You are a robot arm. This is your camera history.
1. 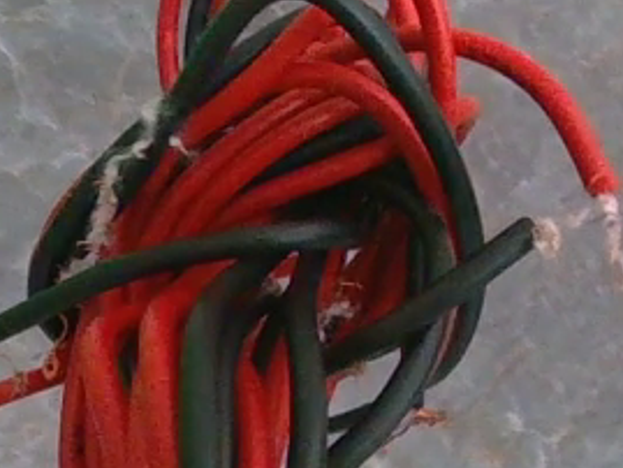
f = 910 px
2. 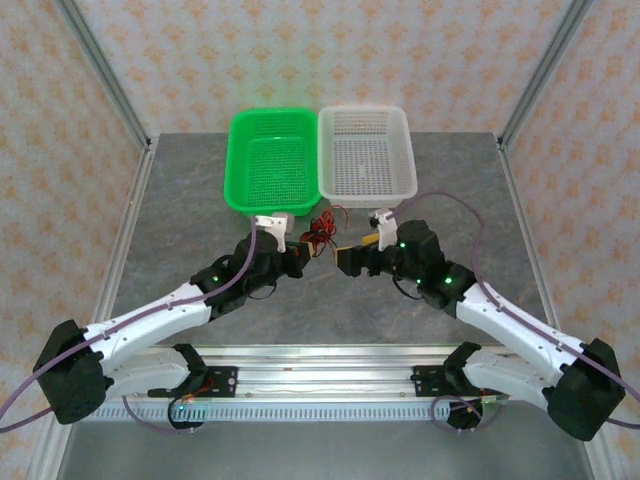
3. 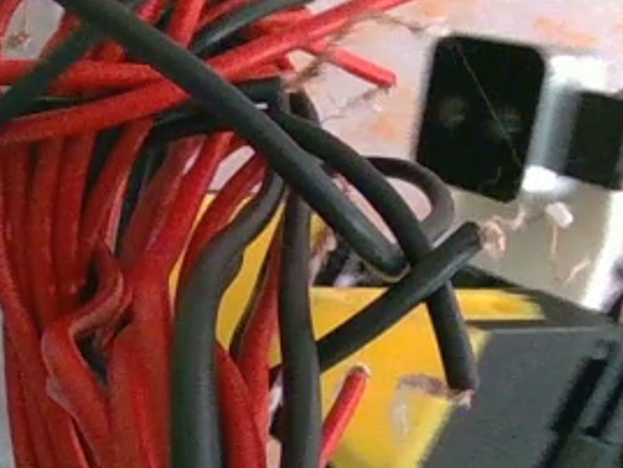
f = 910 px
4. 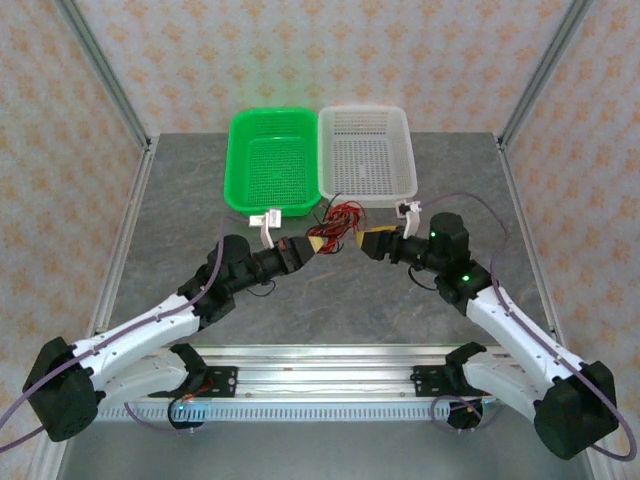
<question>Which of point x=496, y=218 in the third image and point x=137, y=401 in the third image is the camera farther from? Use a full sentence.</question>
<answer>Given point x=496, y=218 in the third image and point x=137, y=401 in the third image, the farther one from the lens is point x=496, y=218 in the third image.</answer>
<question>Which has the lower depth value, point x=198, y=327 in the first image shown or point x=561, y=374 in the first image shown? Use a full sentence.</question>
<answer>Looking at point x=198, y=327 in the first image shown and point x=561, y=374 in the first image shown, what sits nearer the lens is point x=198, y=327 in the first image shown.</answer>
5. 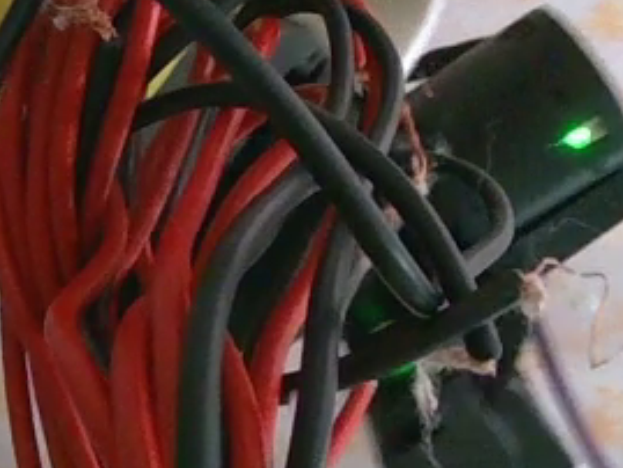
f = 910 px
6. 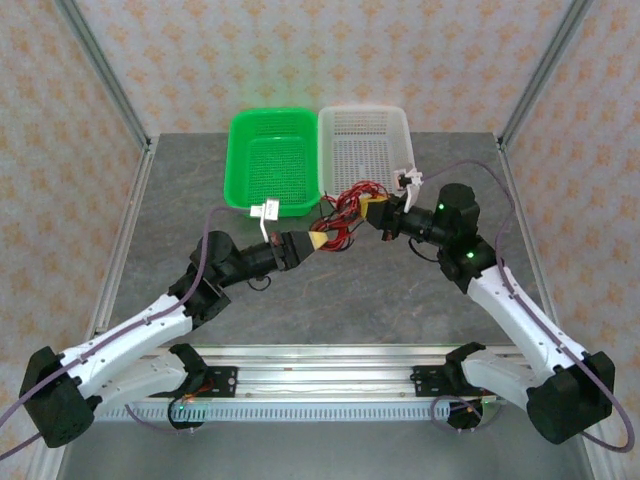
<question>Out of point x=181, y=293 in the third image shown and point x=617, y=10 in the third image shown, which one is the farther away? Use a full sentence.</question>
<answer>Looking at point x=181, y=293 in the third image shown and point x=617, y=10 in the third image shown, the one further back is point x=617, y=10 in the third image shown.</answer>
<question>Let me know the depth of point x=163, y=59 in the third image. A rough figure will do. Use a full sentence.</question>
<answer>From where the picture was taken, point x=163, y=59 in the third image is about 0.09 meters away.</answer>
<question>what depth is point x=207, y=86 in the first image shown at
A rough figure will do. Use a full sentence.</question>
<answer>The distance from the camera to point x=207, y=86 in the first image shown is 0.10 meters.</answer>
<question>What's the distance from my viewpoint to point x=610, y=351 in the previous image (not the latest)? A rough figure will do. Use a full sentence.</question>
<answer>Along the camera's viewing axis, point x=610, y=351 in the previous image (not the latest) is 0.72 meters out.</answer>
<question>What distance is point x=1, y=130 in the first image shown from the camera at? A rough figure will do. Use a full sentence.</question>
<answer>The image puts point x=1, y=130 in the first image shown at a depth of 0.31 meters.</answer>
